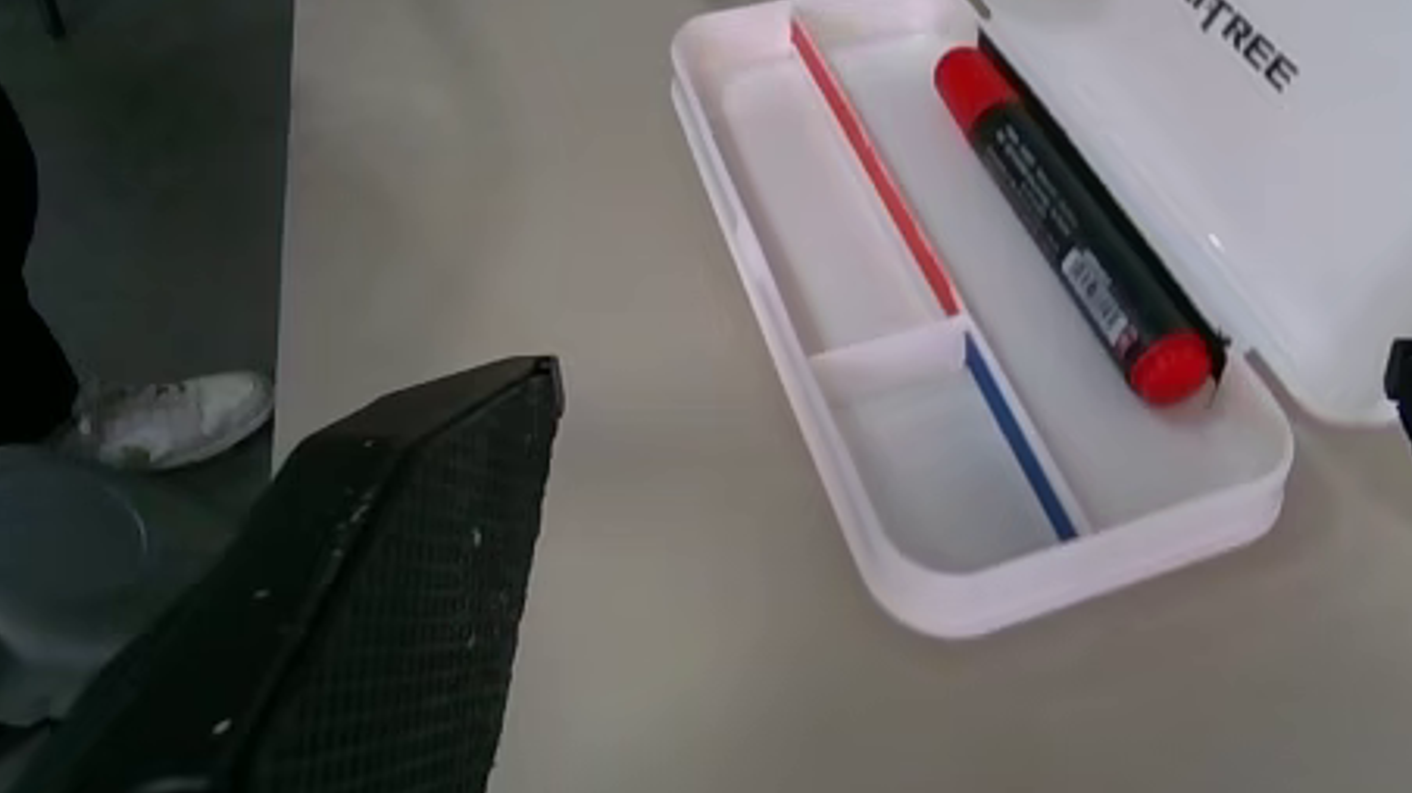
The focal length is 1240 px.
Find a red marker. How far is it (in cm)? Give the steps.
Position in the image: (1132, 313)
Edge pixels: (1037, 246), (1104, 201)
Apparent span = √((1104 − 1037)² + (246 − 201)²) = 81 px
Actual span ≈ 1.8 cm
Distance = focal length × actual span / apparent span = 1240 × 1.8 / 81 = 27.6 cm
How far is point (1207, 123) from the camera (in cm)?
27.5
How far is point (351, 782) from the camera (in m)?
0.062
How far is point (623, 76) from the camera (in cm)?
36.4
